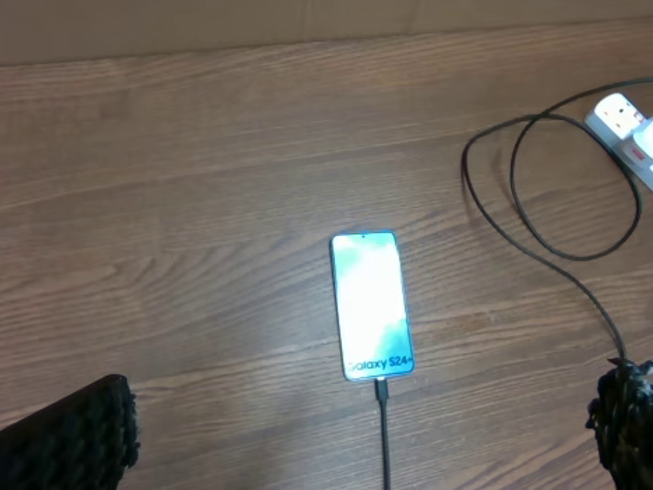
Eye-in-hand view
The image puts the phone at x=369, y=285 at a depth of 500 millimetres.
Taken left-right from the claw, the phone at x=369, y=285 is located 17 millimetres right.
